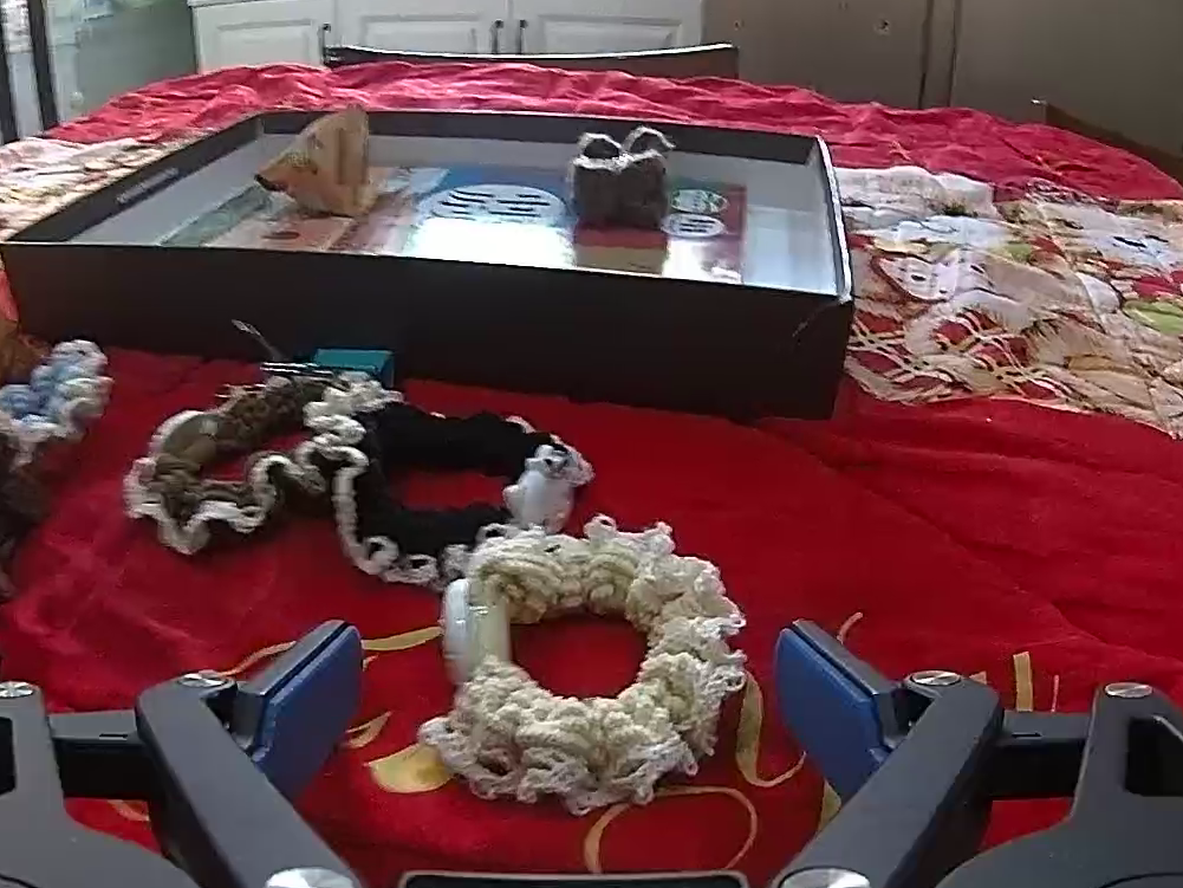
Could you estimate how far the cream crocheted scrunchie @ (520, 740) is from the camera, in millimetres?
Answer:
142 mm.
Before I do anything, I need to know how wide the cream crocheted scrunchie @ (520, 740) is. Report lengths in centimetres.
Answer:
5.6 cm.
